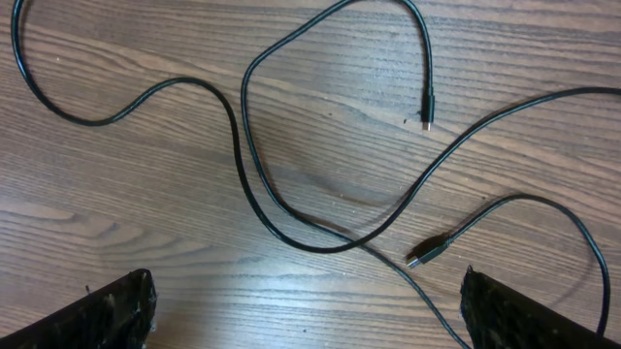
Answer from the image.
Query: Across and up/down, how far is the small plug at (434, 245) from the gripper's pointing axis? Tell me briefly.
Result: Shift 4.5 inches right and 4.6 inches down.
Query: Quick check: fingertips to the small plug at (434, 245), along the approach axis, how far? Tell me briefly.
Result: Still 6.5 inches.
